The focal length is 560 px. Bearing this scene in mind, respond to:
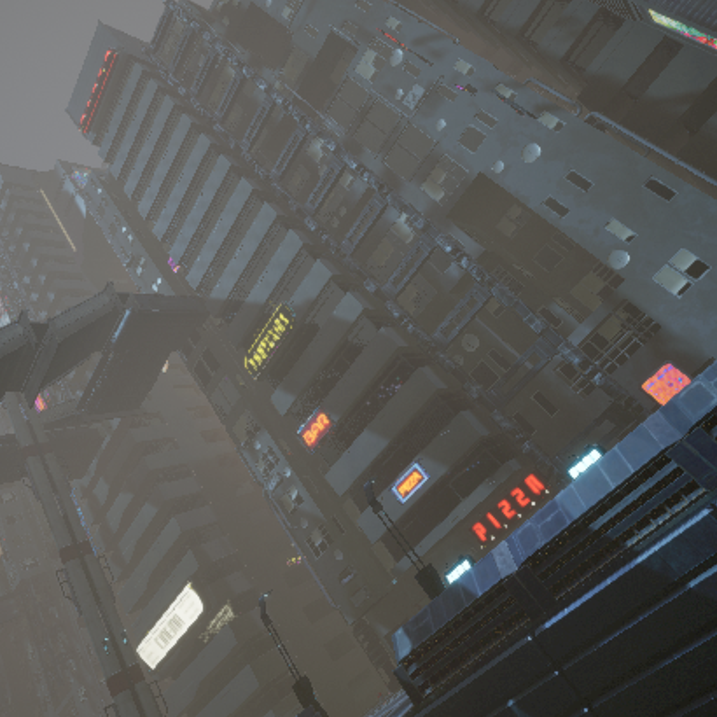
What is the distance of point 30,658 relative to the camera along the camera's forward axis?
66925 mm

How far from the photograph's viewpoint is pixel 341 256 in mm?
33706

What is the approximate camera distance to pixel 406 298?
33.2 metres

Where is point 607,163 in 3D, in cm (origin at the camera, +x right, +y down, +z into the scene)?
(1128, -912, 2681)

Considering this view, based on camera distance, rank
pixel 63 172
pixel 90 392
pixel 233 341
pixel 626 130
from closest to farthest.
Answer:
pixel 626 130 < pixel 233 341 < pixel 90 392 < pixel 63 172

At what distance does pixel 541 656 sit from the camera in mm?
16970

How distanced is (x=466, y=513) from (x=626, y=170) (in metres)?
17.4

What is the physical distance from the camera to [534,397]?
29.6m

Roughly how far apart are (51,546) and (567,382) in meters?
62.5

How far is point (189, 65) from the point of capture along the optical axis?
147 feet

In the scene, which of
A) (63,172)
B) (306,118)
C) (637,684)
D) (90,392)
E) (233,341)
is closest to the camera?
(637,684)

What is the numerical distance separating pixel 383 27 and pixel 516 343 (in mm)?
20538

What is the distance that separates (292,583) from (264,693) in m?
8.38

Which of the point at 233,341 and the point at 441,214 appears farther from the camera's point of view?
the point at 233,341

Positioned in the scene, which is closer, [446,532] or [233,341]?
[446,532]

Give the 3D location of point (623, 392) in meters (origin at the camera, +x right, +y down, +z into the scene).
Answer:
(10.73, 1.23, 25.21)

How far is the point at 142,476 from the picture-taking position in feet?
156

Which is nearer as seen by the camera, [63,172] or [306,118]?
[306,118]

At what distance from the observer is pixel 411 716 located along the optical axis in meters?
19.9

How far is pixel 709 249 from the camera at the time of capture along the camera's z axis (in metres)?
25.0

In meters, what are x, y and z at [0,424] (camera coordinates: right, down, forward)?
(-48.56, 8.88, 71.17)

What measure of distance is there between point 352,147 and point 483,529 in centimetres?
2332

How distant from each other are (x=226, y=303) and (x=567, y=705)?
1139 inches
